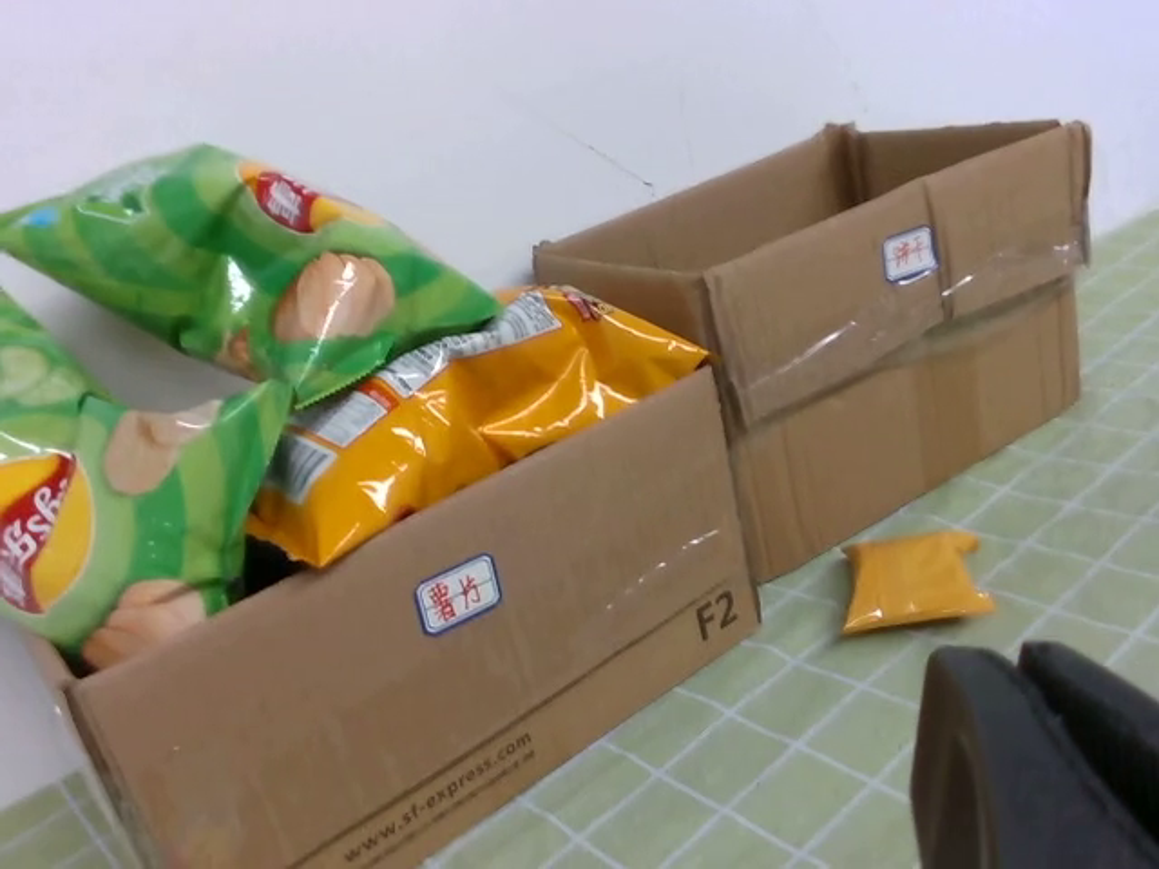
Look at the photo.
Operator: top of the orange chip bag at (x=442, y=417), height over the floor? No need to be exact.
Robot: The top of the orange chip bag at (x=442, y=417) is 21 centimeters above the floor.
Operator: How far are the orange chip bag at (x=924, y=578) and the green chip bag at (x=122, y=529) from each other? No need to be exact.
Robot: A string stretched from the orange chip bag at (x=924, y=578) to the green chip bag at (x=122, y=529) would measure 38 centimeters.
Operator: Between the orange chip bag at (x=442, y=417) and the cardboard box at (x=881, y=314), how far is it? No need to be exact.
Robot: The distance from the cardboard box at (x=881, y=314) to the orange chip bag at (x=442, y=417) is 25 centimeters.
